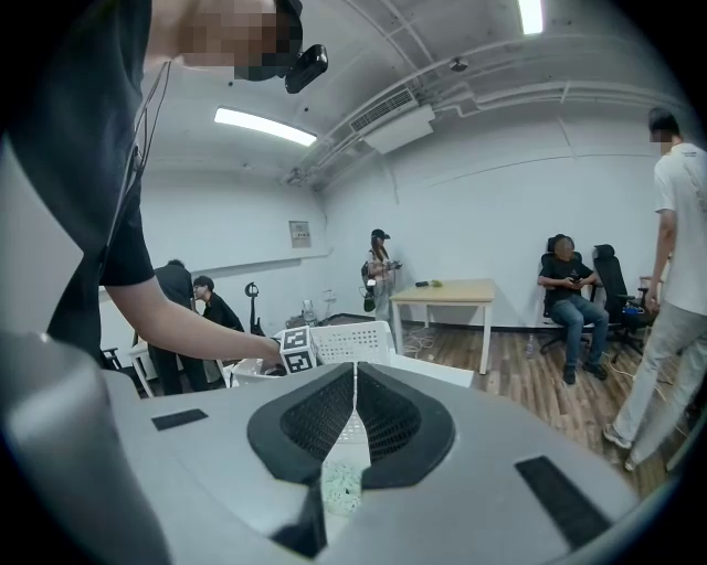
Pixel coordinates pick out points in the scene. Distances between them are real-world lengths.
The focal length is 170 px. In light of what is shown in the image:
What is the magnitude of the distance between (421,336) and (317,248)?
2.644 metres

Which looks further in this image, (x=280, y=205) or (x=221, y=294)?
(x=280, y=205)

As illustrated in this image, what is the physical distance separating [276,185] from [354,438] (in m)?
3.706

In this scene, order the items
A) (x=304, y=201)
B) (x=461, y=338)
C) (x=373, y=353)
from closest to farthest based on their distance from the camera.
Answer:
(x=373, y=353) → (x=461, y=338) → (x=304, y=201)

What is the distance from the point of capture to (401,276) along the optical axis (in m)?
2.710

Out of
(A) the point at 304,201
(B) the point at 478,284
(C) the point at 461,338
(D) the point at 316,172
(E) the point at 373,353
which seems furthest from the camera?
(A) the point at 304,201

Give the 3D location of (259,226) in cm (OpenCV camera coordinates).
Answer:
(-167.2, -98.9, 263.0)

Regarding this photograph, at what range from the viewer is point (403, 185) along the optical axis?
2.379m

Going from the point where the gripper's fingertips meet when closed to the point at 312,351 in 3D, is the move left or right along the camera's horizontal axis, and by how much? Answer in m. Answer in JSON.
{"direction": "left", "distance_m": 0.082}

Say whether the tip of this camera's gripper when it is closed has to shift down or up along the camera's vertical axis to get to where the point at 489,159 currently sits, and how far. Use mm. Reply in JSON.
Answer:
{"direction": "up", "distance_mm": 1627}

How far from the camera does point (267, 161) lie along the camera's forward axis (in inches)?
88.06

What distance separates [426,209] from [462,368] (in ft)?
6.915

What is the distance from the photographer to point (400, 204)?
8.142 feet

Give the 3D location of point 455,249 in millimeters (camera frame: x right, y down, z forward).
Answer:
(1391, -457, 2083)

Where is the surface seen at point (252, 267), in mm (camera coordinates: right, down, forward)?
(-1754, -267, 2620)

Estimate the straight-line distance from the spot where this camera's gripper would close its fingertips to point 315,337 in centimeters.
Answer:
45.0

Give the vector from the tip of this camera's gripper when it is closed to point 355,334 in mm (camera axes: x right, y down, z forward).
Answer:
(9, 108, 401)

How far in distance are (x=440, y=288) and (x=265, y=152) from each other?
3342 mm

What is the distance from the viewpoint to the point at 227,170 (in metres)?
2.086

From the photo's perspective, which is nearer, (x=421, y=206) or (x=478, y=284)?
(x=478, y=284)

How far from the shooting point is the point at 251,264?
2.607 meters

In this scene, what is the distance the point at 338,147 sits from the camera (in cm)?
226.7

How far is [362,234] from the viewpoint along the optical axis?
3.066 metres

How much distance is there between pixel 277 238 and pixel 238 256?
2.592 feet

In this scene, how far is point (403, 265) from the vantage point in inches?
104.46

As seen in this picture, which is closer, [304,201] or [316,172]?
[316,172]

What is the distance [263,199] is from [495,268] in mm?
3824
